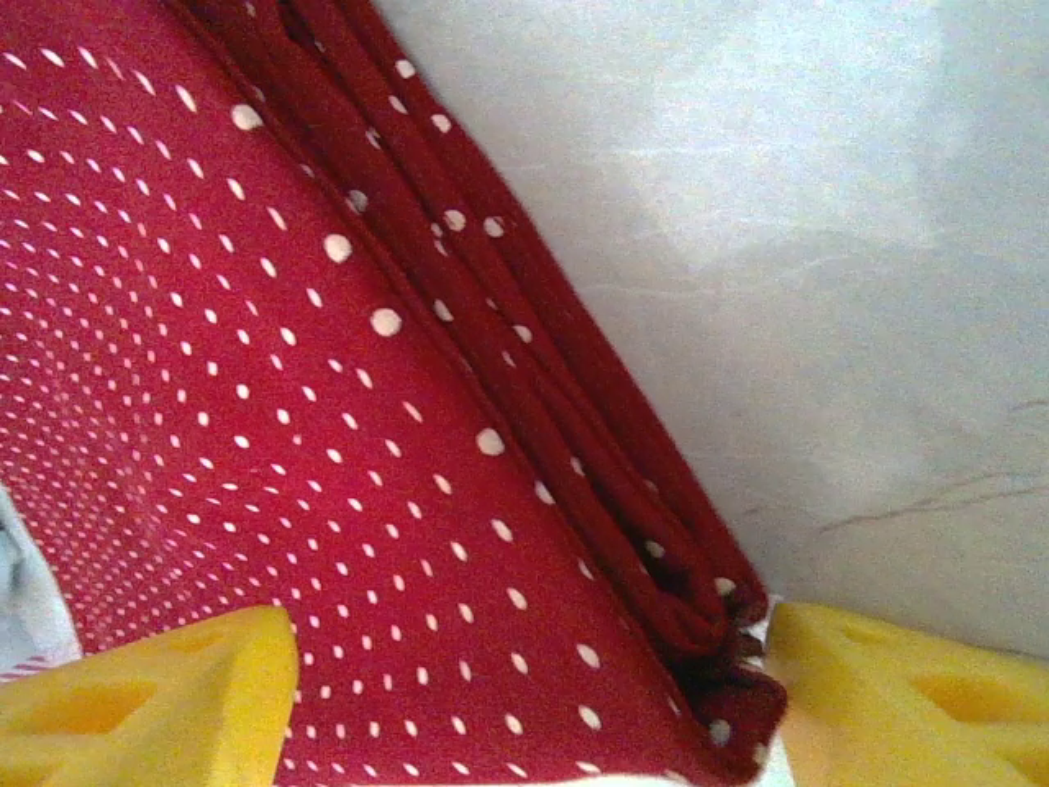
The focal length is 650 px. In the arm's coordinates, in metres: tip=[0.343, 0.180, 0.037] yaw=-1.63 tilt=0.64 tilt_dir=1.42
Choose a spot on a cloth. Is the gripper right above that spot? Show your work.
Cloth: at (312, 381)
Going straight down, the gripper lands at: (549, 616)
Error right in the picture ≈ -0.057 m
Error up in the picture ≈ 0.024 m
Picture right, in the arm's axes = (cos(yaw), sin(yaw)) = (cos(-1.63), sin(-1.63)) = (-0.059, -0.998)
Picture up, in the arm's axes = (-sin(yaw), cos(yaw)) = (0.998, -0.059)
Move = error right × picture right + error up × picture up = -0.057 × (-0.059, -0.998) + 0.024 × (0.998, -0.059) = (0.027, 0.055) m
Goal = tip + move = (0.343, 0.180) + (0.027, 0.055) = (0.370, 0.235) m
Distance to move = √(0.027² + 0.055²) = 0.061 m
Lined up (within 0.02 m)? 0.061 ≥ 0.02, so no
